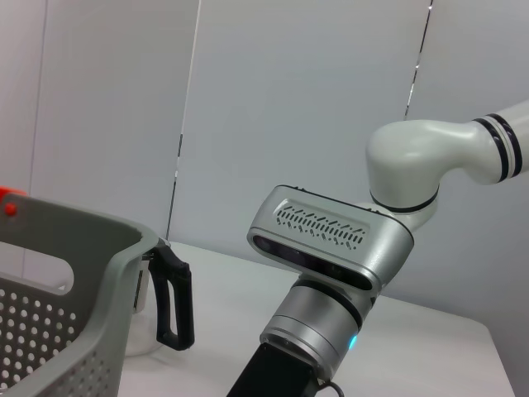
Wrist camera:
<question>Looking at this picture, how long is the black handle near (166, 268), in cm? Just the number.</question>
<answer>11.1</answer>
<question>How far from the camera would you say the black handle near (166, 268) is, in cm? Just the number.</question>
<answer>51.3</answer>
